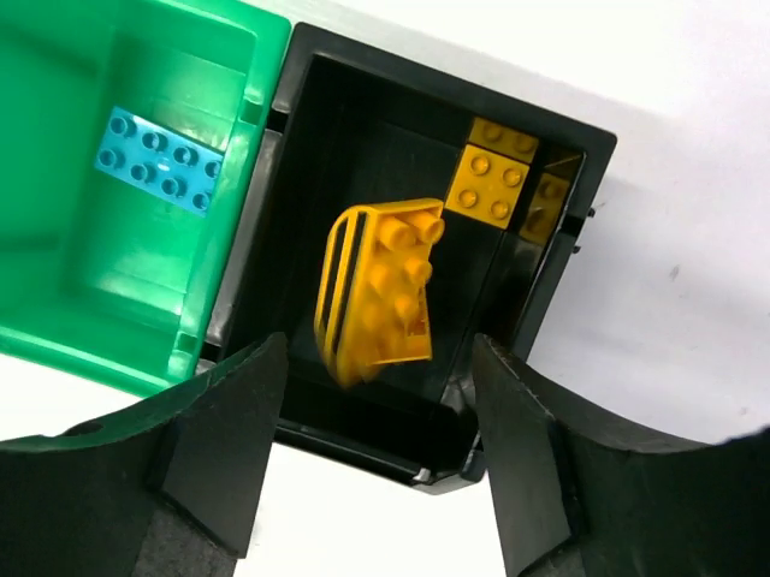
Please work out how wide the yellow brick is. Give it in mm.
Somewhere near 48 mm.
Give me the longest visible dimension of the yellow brick. Give it in mm.
It measures roughly 80 mm.
what's the real distance the yellow brick near column 379, row 277 to the black bin near column 362, row 90
Give it in mm.
About 75 mm, straight-line.
